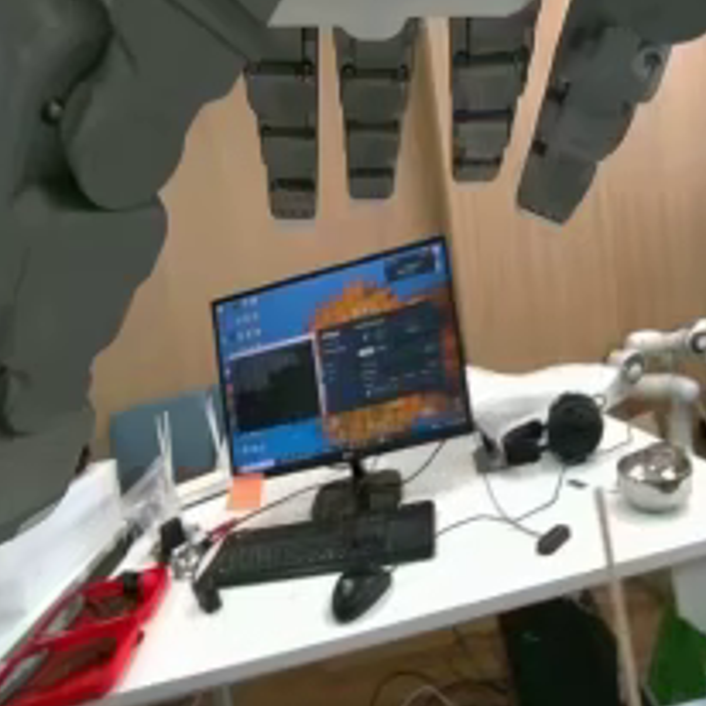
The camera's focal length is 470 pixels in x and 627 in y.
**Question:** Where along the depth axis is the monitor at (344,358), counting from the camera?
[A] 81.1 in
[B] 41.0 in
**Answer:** [B] 41.0 in

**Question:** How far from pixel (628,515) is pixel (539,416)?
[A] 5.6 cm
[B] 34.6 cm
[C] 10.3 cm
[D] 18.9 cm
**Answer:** [B] 34.6 cm

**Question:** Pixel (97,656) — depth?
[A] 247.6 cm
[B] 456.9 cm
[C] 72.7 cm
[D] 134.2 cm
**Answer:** [C] 72.7 cm

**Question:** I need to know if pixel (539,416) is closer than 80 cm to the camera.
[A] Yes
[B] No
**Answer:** [B] No

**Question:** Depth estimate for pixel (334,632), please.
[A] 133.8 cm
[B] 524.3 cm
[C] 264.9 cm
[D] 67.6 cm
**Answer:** [D] 67.6 cm

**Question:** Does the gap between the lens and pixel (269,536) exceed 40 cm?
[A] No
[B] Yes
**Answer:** [B] Yes

